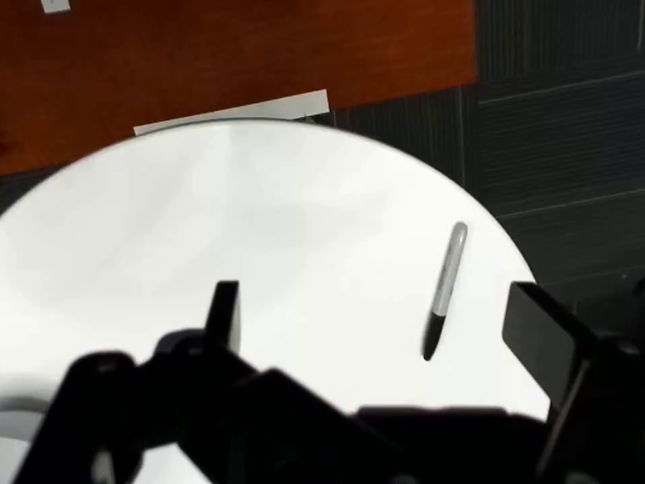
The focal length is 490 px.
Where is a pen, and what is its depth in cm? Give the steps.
Location: (458, 232)
Endpoints: (425, 360), (461, 222)
Size in pixels = sqrt((461 - 425)^2 + (360 - 222)^2) = 143 px
Real size: about 13.4 cm
Distance = focal length * real size / size in pixels = 490 * 13.4 / 143 = 45.9 cm
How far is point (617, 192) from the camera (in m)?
1.229
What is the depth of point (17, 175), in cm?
110.3
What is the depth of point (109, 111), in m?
1.040
